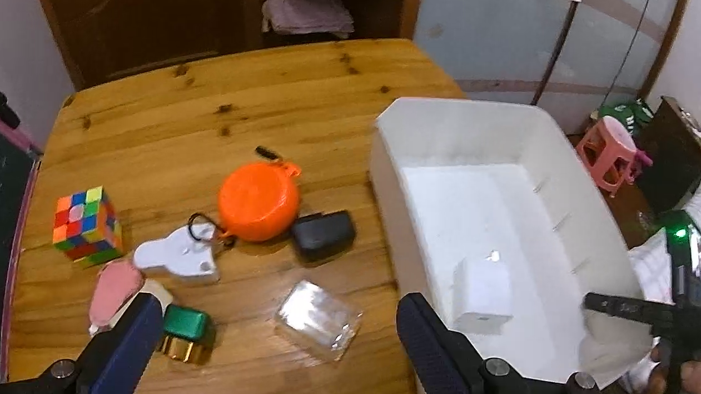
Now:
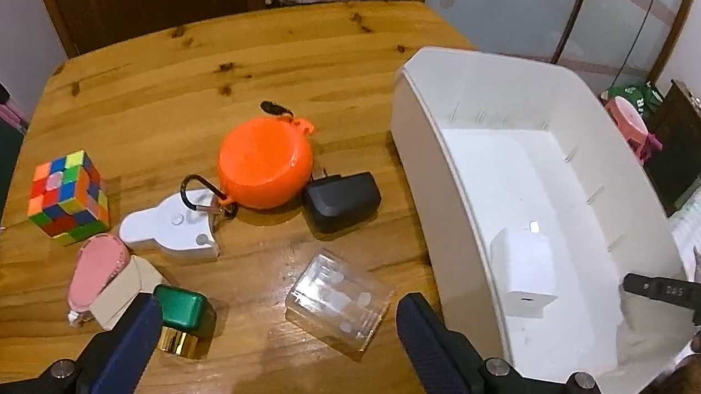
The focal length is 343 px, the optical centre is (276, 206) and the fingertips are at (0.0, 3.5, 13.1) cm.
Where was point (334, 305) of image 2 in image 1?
[314, 322]
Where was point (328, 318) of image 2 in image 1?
[309, 333]
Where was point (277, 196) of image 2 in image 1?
[268, 231]
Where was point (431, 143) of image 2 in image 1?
[397, 189]
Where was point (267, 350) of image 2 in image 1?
[258, 359]
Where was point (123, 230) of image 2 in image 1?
[136, 257]
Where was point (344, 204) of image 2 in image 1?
[325, 238]
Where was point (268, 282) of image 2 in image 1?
[260, 303]
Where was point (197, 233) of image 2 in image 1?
[201, 261]
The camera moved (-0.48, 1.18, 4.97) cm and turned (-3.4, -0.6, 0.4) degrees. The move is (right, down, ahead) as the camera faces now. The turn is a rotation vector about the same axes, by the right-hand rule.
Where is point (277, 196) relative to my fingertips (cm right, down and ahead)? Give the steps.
Match in image 1: (268, 231)
Lens distortion: small
With the camera's turn undone = (268, 231) rotated by (3.4, 0.6, -0.4) degrees = (272, 211)
Parallax in y = 211 − 196 = 15 px
Pixels from centre = 211 − 206 = 5 px
Depth = (focal length × move down − pixels from centre × move ahead) / parallax = (343 × 1.18 − 5 × 4.97) / 15 = (404.74 − 24.85) / 15 = 379.89 / 15 = 25.3 cm
Right of the camera = (x − centre x) × depth / focal length = (277 − 276) × 25.3 / 343 = 0.1 cm
Down from the camera = (y − centre y) × depth / focal length = (196 − 206) × 25.3 / 343 = -0.7 cm
From the fingertips = (right, down, depth) − fingertips = (0.1, -0.7, 25.3) − (0.0, 3.5, 13.1) = (0.1, -4.2, 12.2) cm
If I closed now, would that point be between the fingertips? no
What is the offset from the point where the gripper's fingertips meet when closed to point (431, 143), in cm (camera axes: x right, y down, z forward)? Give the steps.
Match in image 1: (397, 189)
Lens distortion: too large to triangulate
Depth by eye ≈ 21.5 cm
Right of the camera ≈ 10.7 cm
Down from the camera ≈ -4.3 cm
From the fingertips = (right, down, depth) − fingertips = (10.7, -4.3, 21.5) − (0.0, 3.5, 13.1) = (10.7, -7.8, 8.4) cm
If I closed now, would that point be between the fingertips? no
